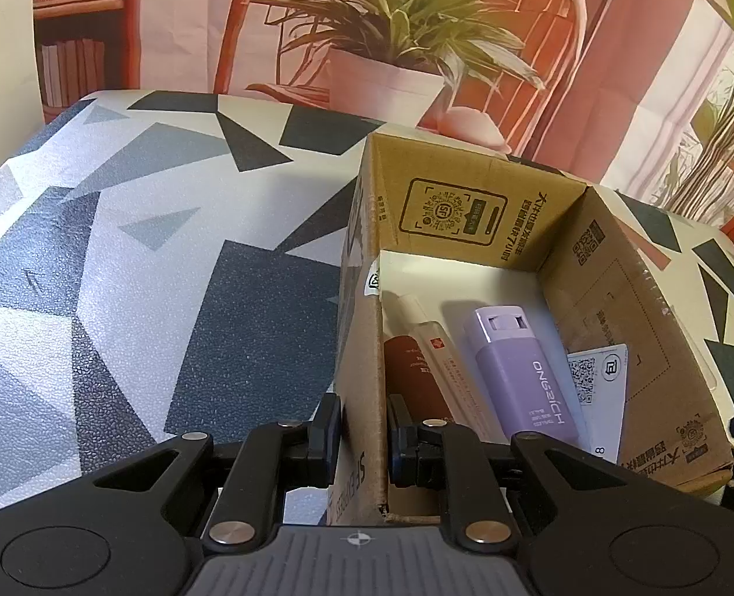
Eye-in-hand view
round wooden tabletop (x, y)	no round wooden tabletop visible
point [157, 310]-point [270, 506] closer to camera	point [270, 506]
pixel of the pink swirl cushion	not in view
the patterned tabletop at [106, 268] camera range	24 cm
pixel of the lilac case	[524, 373]
